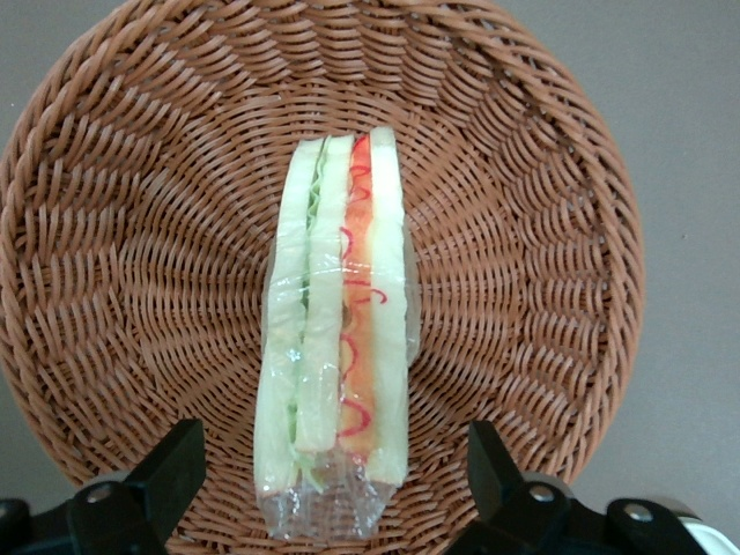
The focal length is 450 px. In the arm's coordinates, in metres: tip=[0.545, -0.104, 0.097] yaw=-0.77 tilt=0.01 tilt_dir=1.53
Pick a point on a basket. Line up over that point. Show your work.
Basket: pixel (127, 208)
Going straight down, the gripper lands at: (339, 427)
Offset right in the image ≈ -0.116 m
Offset up in the image ≈ 0.080 m
Image right, in the arm's axes = (cos(yaw), sin(yaw)) = (cos(-0.77), sin(-0.77)) = (0.718, -0.696)
Image up, in the arm's axes = (-sin(yaw), cos(yaw)) = (0.696, 0.718)
Move = offset right × image right + offset up × image up = -0.116 × (0.718, -0.696) + 0.080 × (0.696, 0.718) = (-0.028, 0.138) m
Goal = tip + move = (0.545, -0.104) + (-0.028, 0.138) = (0.517, 0.034) m
Length of the move = √((-0.028)² + 0.138²) = 0.141 m
Lined up already (within 0.02 m)? 0.141 ≥ 0.02, so no
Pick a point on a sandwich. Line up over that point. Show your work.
Sandwich: pixel (335, 335)
Going straight down, the gripper lands at: (339, 427)
Offset right in the image ≈ -0.001 m
Offset up in the image ≈ 0.038 m
Image right, in the arm's axes = (cos(yaw), sin(yaw)) = (cos(-0.77), sin(-0.77)) = (0.718, -0.696)
Image up, in the arm's axes = (-sin(yaw), cos(yaw)) = (0.696, 0.718)
Move = offset right × image right + offset up × image up = -0.001 × (0.718, -0.696) + 0.038 × (0.696, 0.718) = (0.026, 0.028) m
Goal = tip + move = (0.545, -0.104) + (0.026, 0.028) = (0.571, -0.076) m
Length of the move = √(0.026² + 0.028²) = 0.038 m
Lined up already (within 0.02 m)? 0.038 ≥ 0.02, so no
